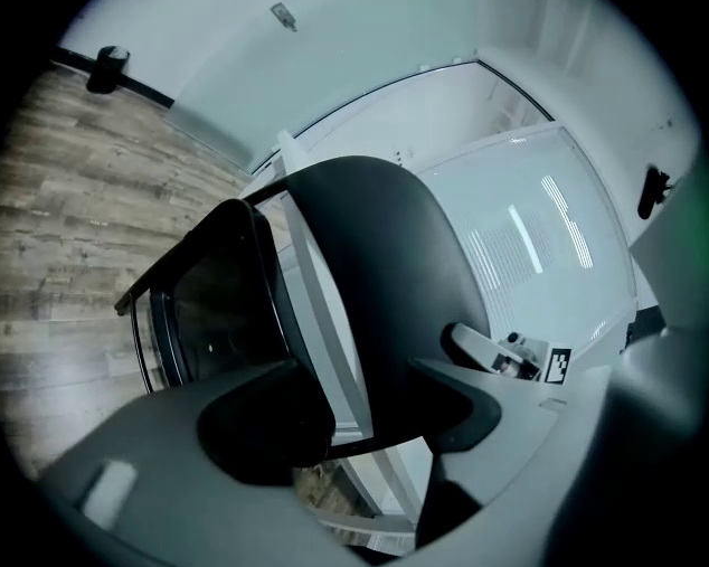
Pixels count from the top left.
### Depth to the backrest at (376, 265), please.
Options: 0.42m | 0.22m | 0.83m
0.22m

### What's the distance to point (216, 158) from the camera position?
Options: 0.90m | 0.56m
0.90m

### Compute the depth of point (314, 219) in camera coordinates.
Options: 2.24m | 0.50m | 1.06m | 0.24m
0.24m

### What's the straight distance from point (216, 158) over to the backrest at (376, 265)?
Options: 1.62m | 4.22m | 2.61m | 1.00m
1.62m

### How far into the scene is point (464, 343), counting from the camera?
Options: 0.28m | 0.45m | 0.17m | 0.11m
0.17m

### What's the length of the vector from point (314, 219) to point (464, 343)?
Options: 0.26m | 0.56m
0.26m

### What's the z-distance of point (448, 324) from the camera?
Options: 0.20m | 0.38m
0.20m

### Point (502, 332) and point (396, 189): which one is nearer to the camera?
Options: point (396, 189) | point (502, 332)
point (396, 189)

